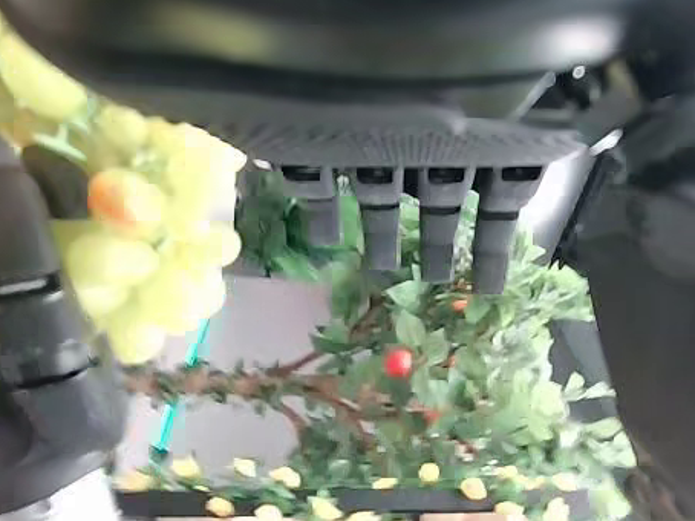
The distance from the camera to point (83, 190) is 158 millimetres.
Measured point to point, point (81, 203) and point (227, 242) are 46 millimetres apart.
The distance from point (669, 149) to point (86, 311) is 153 millimetres.
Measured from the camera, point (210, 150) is 168 millimetres away.
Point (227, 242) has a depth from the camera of 183 millimetres.
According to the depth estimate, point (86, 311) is 149 millimetres from the camera.
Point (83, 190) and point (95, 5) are 119 millimetres apart.
